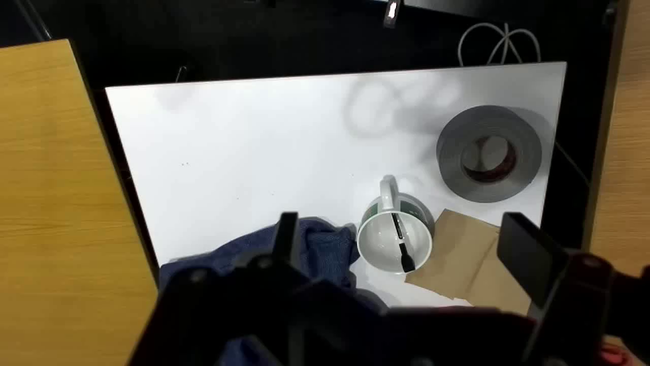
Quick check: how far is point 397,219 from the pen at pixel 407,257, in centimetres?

I'd say 7.0 centimetres.

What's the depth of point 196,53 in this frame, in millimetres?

About 1384 millimetres from the camera.

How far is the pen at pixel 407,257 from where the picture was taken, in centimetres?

Close to 63.2 centimetres.

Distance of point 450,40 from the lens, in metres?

Maybe 1.252 metres.

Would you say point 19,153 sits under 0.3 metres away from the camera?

No.

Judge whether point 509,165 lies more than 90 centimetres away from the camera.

No.

